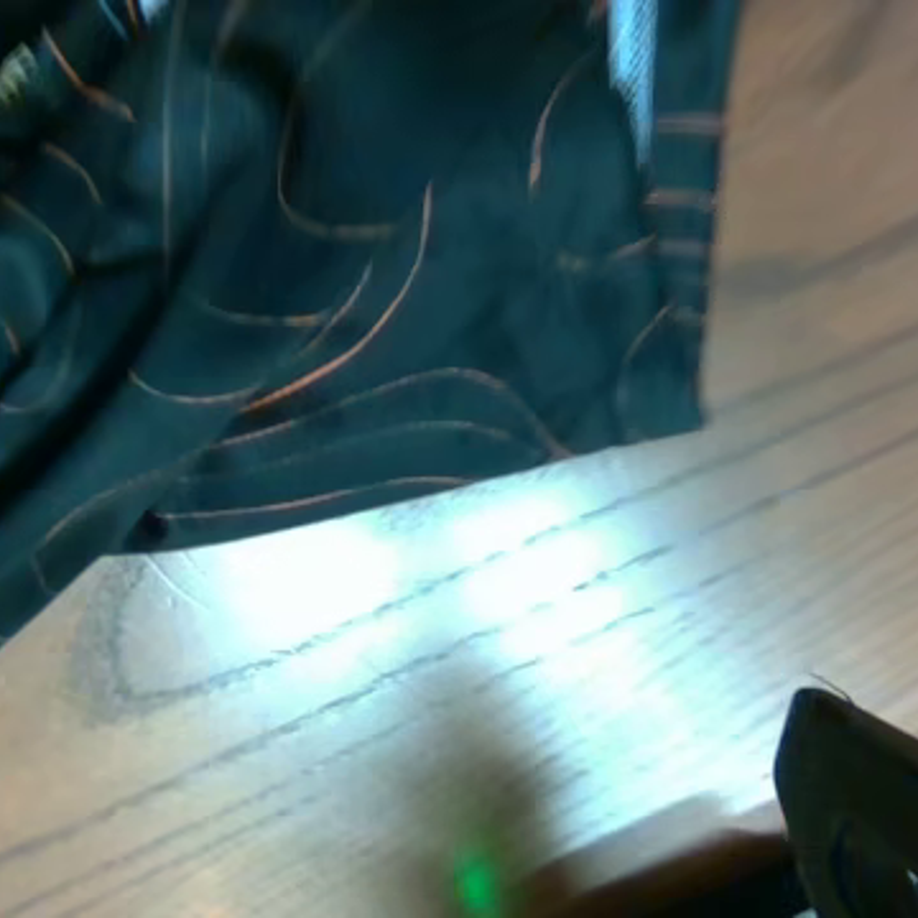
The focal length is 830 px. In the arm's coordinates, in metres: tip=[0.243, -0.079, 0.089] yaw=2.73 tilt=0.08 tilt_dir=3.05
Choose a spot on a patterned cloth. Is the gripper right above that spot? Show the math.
Patterned cloth: pixel (52, 284)
Where the gripper would land: (334, 448)
Offset right in the image ≈ -0.052 m
Offset up in the image ≈ 0.039 m
Image right, in the arm's axes = (cos(yaw), sin(yaw)) = (cos(2.73), sin(2.73)) = (-0.916, 0.400)
Image up, in the arm's axes = (-sin(yaw), cos(yaw)) = (-0.400, -0.916)
Move = offset right × image right + offset up × image up = -0.052 × (-0.916, 0.400) + 0.039 × (-0.400, -0.916) = (0.032, -0.057) m
New position = tip + move = (0.243, -0.079) + (0.032, -0.057) = (0.275, -0.136) m
Length of the move = √(0.032² + (-0.057)²) = 0.065 m
Lined up (within 0.02 m)? 0.065 ≥ 0.02, so no
